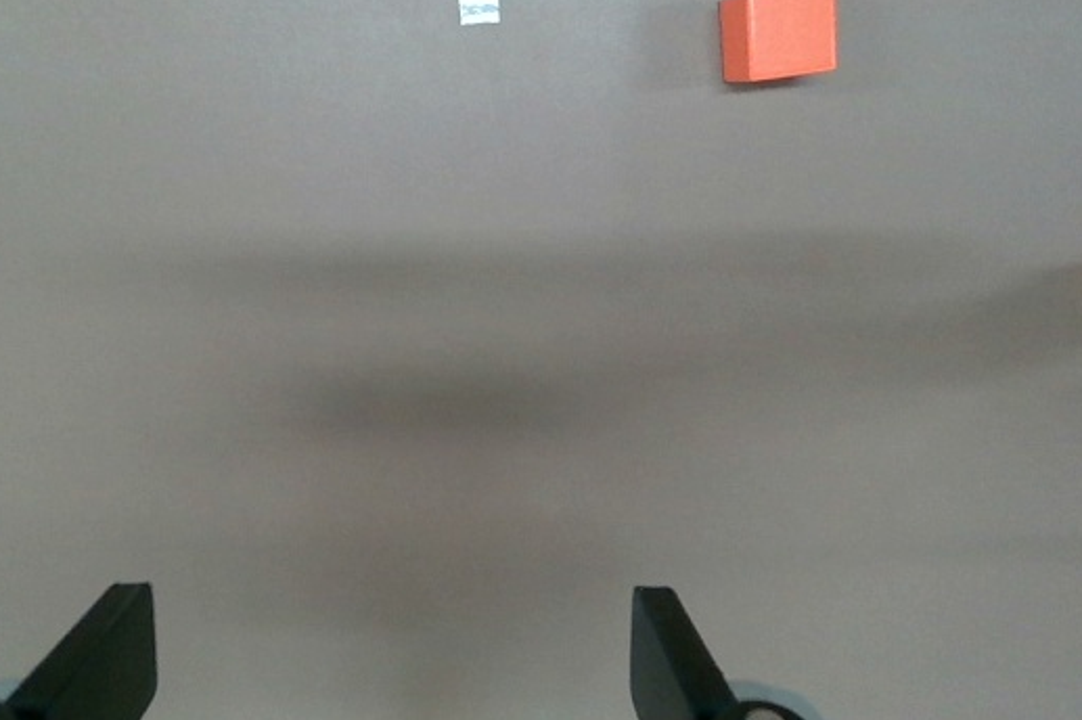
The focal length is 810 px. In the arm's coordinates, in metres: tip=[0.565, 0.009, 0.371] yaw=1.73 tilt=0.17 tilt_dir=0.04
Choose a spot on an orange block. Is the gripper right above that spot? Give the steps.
Orange block: at (779, 34)
Spot straight below the gripper: (440, 244)
Gap right in the image ~ 0.192 m
Gap up in the image ~ 0.125 m
Image right, in the arm's axes = (cos(yaw), sin(yaw)) = (cos(1.73), sin(1.73)) = (-0.159, 0.987)
Image up, in the arm's axes = (-sin(yaw), cos(yaw)) = (-0.987, -0.159)
Move = gap right * image right + gap up * image up = 0.192 * (-0.159, 0.987) + 0.125 * (-0.987, -0.159) = (-0.154, 0.170) m
Target = tip + move = (0.565, 0.009) + (-0.154, 0.170) = (0.411, 0.179) m
Distance to move = sqrt((-0.154)**2 + 0.170**2) = 0.229 m
Lined up (within 0.02 m)? 0.229 >= 0.02, so no
